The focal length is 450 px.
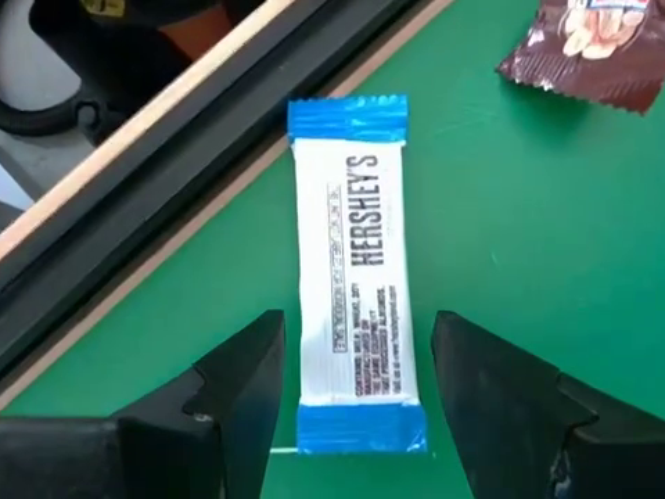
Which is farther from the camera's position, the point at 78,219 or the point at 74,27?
the point at 74,27

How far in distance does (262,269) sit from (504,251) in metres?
0.07

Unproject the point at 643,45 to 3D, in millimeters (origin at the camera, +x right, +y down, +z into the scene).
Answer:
(76, -50, 114)

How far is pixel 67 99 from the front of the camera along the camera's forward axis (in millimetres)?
923

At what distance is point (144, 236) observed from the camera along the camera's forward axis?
0.397ft

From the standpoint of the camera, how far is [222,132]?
0.395ft

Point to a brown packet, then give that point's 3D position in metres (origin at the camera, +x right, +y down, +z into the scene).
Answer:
(592, 49), at (0.067, -0.052, 0.119)

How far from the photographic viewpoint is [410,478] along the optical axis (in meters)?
0.12

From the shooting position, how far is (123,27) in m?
0.59

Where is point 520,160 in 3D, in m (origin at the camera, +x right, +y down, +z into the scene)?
(0.055, -0.026, 0.135)

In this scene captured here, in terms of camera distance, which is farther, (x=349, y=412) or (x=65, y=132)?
(x=65, y=132)

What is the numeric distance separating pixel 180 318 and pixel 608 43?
0.13 m

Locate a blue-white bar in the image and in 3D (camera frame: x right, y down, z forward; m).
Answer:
(356, 270), at (0.006, 0.006, 0.118)

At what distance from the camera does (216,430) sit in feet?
0.19

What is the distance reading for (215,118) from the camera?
0.402ft

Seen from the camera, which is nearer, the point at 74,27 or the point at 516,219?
the point at 516,219

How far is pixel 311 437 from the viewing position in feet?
0.37

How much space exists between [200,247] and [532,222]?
0.314 ft

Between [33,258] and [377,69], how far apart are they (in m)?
0.11
